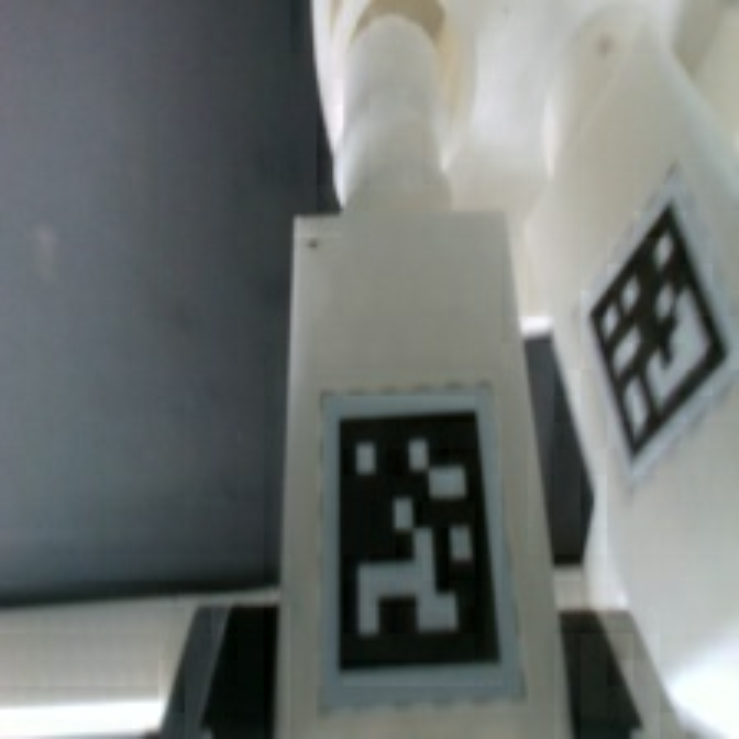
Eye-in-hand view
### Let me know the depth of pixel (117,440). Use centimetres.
Depth: 21.3 centimetres.

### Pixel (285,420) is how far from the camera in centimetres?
It's about 20.7 centimetres away.

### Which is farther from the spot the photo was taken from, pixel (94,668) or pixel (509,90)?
I'd go with pixel (94,668).

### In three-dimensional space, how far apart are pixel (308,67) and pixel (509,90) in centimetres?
About 5.4 centimetres apart.

